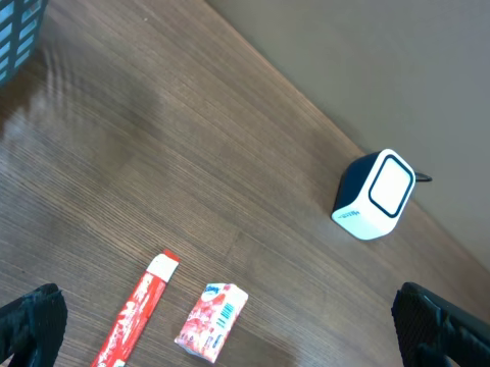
Query: If a person carried the white barcode scanner to the long red packet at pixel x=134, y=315, would they be moving it farther from the camera or closer to the camera?
Result: closer
Query: To end up at the long red packet, should the white barcode scanner be nudged left or right?
Result: left
Query: If the robot picked up the white barcode scanner and carried it over to the long red packet, would it move up or down in the image?
Result: down
Query: Is the white barcode scanner slimmer than 5 cm? Return a boolean.
Result: false
